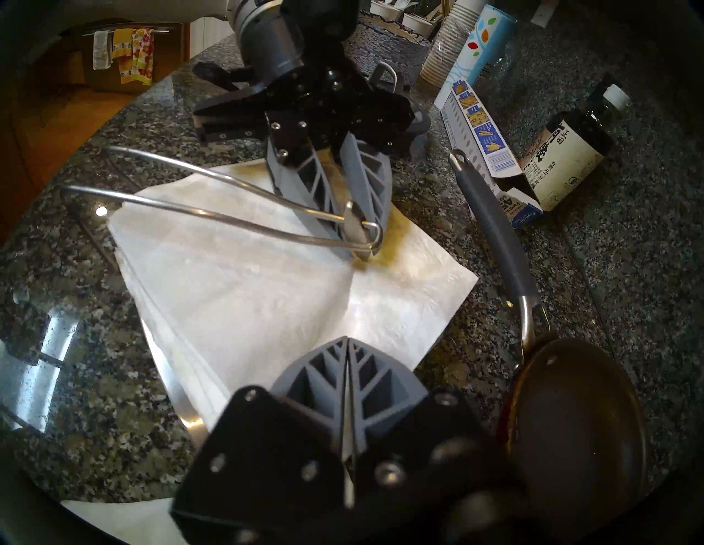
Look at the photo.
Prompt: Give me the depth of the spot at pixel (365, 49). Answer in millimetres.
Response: Relative to the camera, the spot at pixel (365, 49) sits at a depth of 438 mm.

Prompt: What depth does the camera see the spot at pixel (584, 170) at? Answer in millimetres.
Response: The estimated depth of the spot at pixel (584, 170) from the camera is 271 mm.

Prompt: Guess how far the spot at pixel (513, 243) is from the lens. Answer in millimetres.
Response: The distance between the lens and the spot at pixel (513, 243) is 203 mm.

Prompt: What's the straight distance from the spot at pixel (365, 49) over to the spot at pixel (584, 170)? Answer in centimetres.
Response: The segment joining the spot at pixel (365, 49) and the spot at pixel (584, 170) has a length of 41.2 cm.

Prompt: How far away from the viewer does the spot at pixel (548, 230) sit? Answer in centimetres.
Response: The estimated depth of the spot at pixel (548, 230) from the camera is 36.4 cm.

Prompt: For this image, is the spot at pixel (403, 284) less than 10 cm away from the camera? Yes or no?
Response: No.

